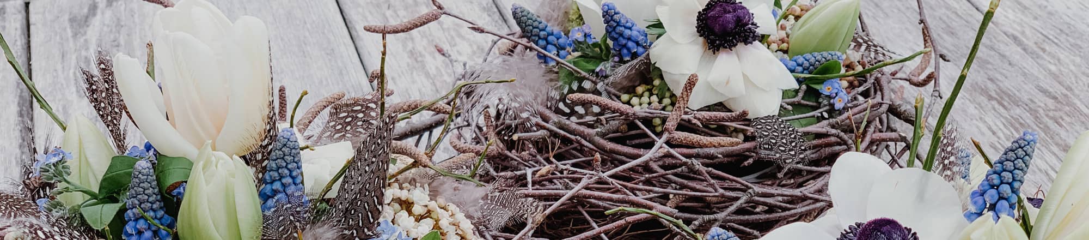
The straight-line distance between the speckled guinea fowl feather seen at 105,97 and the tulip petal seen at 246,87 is 6.7 cm.
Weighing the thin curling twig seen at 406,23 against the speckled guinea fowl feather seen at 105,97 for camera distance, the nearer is the speckled guinea fowl feather.
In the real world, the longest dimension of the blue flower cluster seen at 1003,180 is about 3.5 cm.
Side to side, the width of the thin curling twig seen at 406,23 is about 0.5 cm.
